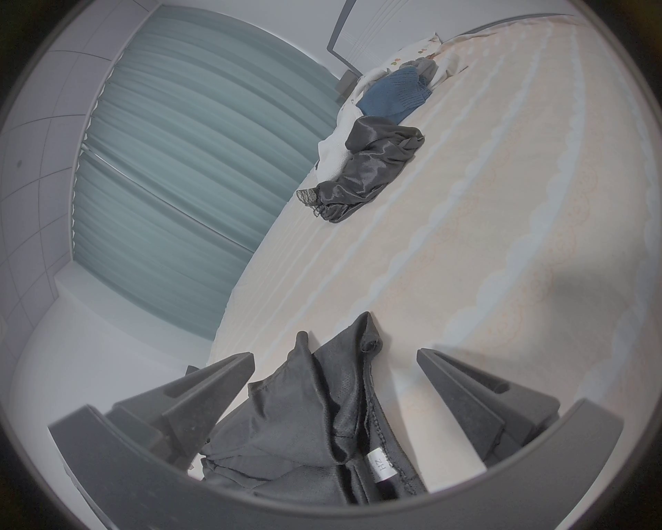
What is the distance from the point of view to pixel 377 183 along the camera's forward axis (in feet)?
0.76

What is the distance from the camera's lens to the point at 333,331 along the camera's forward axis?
7.05 inches

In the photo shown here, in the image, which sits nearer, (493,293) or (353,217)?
(493,293)

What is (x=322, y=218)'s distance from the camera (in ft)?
1.20

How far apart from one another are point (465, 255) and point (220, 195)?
1.79 metres

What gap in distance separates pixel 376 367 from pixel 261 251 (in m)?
0.98

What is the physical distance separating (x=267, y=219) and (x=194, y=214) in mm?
723

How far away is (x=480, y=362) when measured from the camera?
69mm

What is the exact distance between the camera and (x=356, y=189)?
254mm

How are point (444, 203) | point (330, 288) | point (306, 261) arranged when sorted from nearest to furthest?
point (444, 203), point (330, 288), point (306, 261)

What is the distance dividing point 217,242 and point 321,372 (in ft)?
6.04

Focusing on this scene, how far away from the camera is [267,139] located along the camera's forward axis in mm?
1266

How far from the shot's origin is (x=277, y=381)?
19.5cm

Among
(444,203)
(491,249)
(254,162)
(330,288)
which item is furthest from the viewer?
(254,162)

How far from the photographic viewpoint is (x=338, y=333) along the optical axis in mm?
171

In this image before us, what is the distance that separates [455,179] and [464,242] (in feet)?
0.24

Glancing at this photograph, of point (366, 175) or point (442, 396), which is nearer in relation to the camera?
point (442, 396)

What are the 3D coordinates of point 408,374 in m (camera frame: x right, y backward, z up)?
(0.050, -0.099, -0.071)

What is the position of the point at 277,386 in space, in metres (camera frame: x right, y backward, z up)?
(-0.065, -0.189, -0.150)

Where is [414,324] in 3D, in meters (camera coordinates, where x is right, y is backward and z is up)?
(0.059, -0.114, -0.041)

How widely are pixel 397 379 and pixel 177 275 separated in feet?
7.58

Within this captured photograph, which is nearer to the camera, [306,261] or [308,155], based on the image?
[306,261]

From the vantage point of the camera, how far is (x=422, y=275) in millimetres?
128
